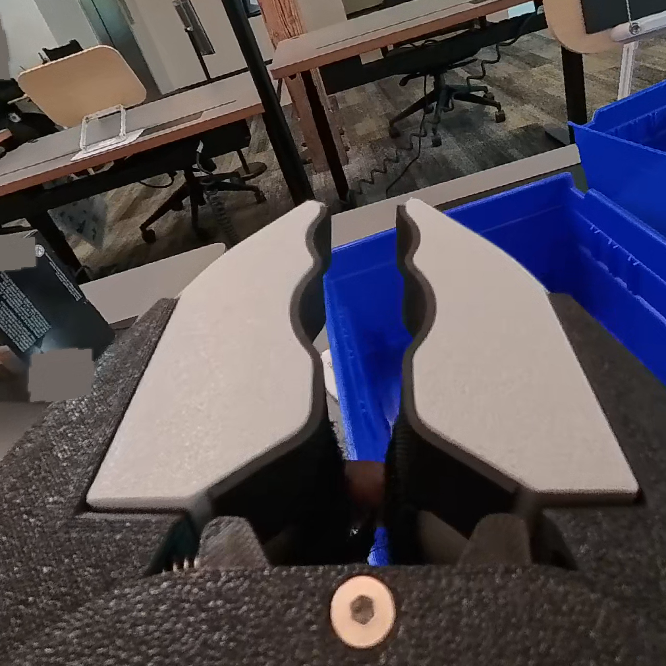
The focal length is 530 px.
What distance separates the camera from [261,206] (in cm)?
275.3

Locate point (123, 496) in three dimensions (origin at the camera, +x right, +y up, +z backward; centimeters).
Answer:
(-2.5, -1.9, -7.0)

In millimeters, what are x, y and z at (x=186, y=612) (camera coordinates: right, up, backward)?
(-13, -25, -56)

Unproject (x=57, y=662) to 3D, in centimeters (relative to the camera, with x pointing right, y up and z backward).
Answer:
(-2.4, -2.8, -5.4)

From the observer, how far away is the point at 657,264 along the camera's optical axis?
31.3 cm

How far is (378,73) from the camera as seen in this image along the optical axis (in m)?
1.641

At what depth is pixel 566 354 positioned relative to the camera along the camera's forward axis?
82 mm

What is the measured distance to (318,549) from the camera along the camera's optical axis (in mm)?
290

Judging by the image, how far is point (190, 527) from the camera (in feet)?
0.225

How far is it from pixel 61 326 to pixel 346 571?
0.550 metres

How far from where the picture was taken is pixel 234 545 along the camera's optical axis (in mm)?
64

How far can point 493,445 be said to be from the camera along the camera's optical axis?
71mm

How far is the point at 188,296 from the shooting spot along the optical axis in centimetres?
9.7
